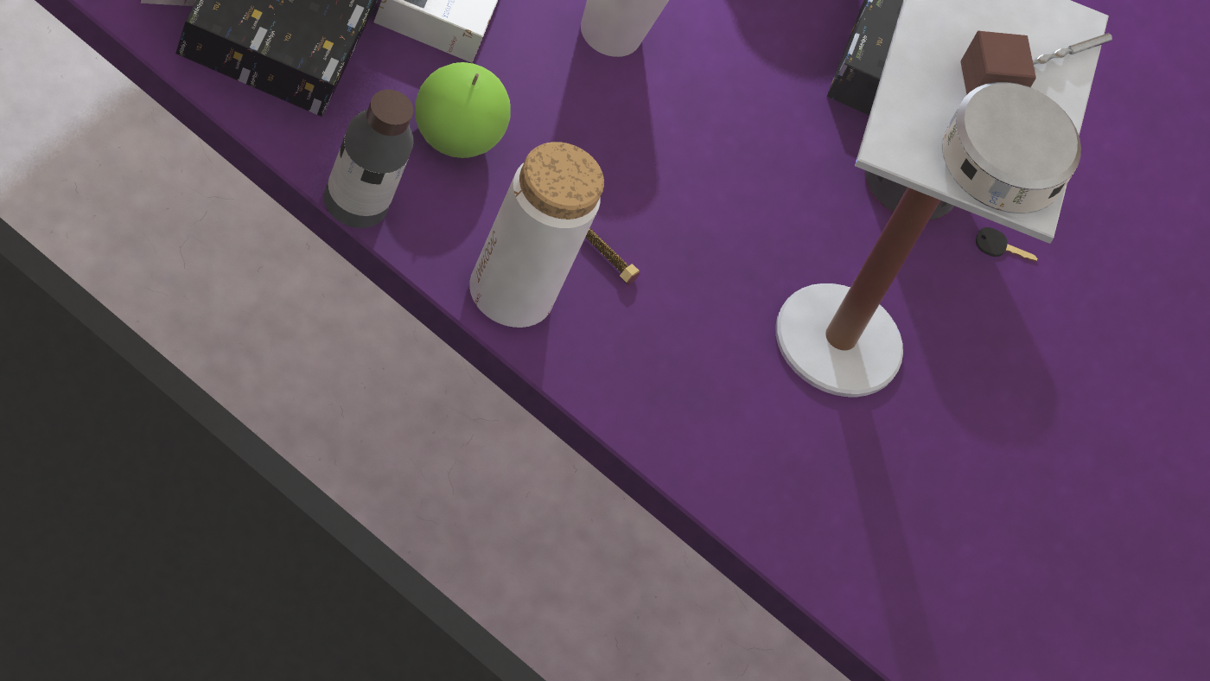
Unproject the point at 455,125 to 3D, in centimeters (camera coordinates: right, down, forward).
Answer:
(-10.6, -15.1, 276.3)

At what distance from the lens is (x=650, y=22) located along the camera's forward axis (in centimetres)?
287.3

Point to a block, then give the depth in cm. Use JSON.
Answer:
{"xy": [997, 60], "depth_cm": 253.5}

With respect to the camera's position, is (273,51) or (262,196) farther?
(262,196)

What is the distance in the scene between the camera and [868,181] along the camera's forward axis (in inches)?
113.96

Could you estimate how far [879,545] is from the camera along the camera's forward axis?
8.926 ft

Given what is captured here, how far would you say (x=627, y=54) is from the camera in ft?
9.536

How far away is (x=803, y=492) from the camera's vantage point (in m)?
2.728

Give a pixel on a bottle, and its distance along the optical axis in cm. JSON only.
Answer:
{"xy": [371, 161], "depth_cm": 268.8}

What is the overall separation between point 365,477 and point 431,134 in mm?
771

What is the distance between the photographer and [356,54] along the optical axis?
2.837m

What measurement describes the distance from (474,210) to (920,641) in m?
0.441

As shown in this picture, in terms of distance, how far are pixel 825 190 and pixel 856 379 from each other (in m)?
0.172

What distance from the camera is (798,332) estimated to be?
110.07 inches

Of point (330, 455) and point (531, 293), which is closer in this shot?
point (531, 293)

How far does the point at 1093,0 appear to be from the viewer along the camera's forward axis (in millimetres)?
3072

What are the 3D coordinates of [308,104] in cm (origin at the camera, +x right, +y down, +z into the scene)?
(-21.1, -16.8, 278.9)

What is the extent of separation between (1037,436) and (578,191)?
1.349 feet

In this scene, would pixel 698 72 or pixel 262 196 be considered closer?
pixel 698 72
